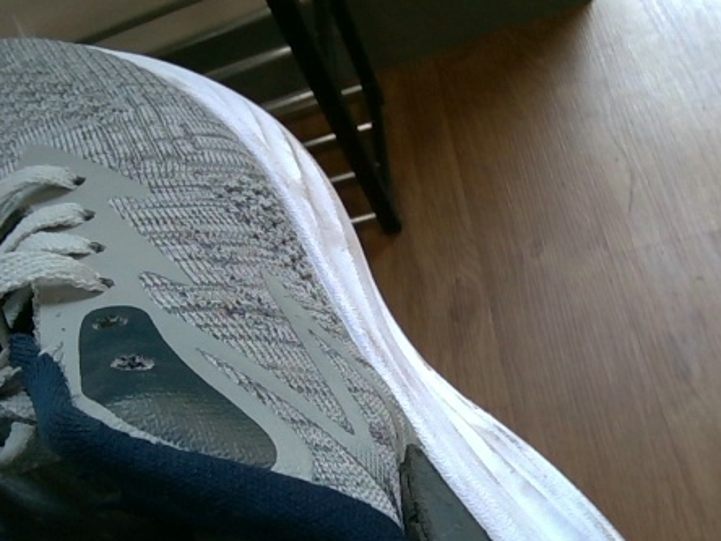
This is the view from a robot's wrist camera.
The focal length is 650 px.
Of the pair pixel (574,176) and pixel (660,350), the one farther out is pixel (574,176).
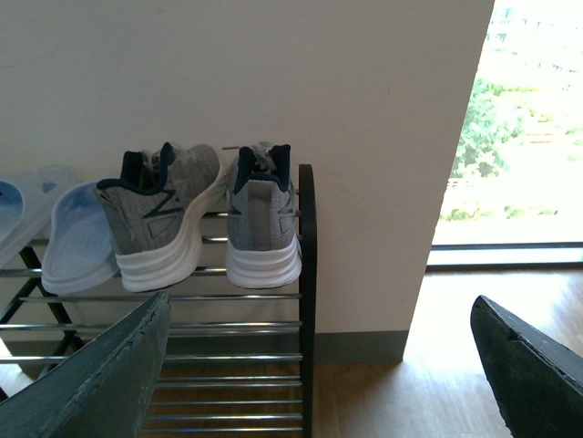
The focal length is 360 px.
Of the pair pixel (100,276) and pixel (285,129), the one farther out is pixel (285,129).
